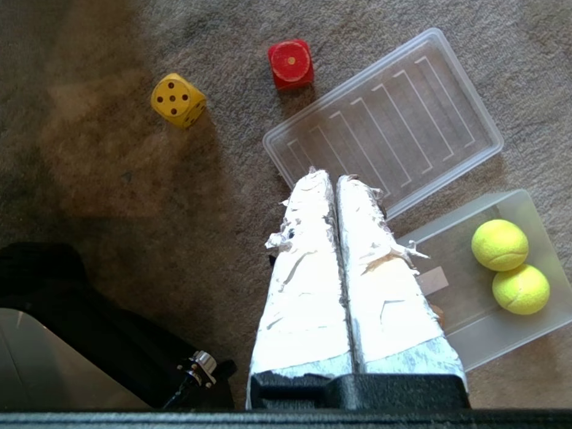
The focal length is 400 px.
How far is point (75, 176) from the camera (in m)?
0.54
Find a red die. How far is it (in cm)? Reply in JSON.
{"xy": [290, 64], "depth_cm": 47.3}
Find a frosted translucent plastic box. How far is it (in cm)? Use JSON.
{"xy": [486, 331], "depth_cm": 53.4}
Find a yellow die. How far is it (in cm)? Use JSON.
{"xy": [176, 98], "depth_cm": 47.7}
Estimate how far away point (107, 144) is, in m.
0.53
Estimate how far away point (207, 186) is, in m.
0.54
